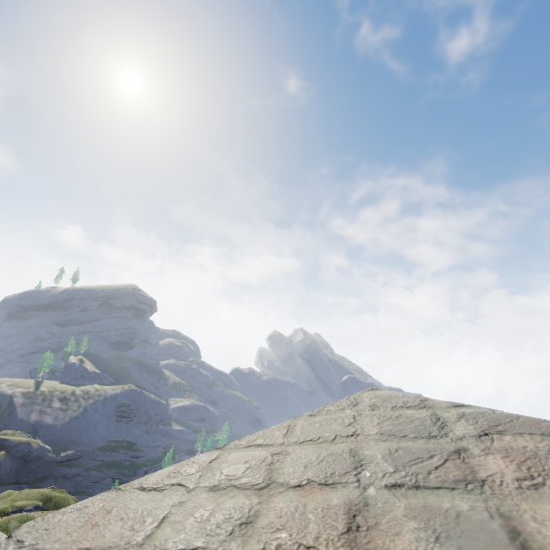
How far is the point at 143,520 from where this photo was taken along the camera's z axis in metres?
0.71

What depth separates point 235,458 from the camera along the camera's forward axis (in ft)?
3.11

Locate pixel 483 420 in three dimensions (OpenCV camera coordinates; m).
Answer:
(0.60, 0.43, 0.92)

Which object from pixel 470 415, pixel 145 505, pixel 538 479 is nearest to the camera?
pixel 538 479

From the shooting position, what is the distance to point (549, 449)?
0.73 metres

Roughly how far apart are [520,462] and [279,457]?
0.58 m

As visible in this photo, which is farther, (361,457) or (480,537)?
(361,457)

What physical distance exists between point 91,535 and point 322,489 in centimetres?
54

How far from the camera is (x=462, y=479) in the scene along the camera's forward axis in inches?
26.6

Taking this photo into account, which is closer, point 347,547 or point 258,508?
point 347,547

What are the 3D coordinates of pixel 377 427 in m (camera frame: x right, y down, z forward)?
(0.32, 0.49, 1.00)

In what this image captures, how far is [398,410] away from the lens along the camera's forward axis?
110 centimetres

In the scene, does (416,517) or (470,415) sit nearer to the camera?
(416,517)

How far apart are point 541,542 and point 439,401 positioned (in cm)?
65

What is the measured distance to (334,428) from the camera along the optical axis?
104 cm

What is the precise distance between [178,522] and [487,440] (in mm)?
781

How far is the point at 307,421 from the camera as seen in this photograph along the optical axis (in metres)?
1.14

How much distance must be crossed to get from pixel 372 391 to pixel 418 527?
0.81 metres

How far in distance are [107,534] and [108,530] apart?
0.05 ft

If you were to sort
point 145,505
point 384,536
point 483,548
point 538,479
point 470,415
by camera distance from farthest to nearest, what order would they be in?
point 470,415
point 145,505
point 538,479
point 384,536
point 483,548

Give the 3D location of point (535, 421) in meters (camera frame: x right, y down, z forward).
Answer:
(0.70, 0.41, 0.87)

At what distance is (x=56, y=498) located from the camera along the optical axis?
50.8 meters

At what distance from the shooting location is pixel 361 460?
82cm
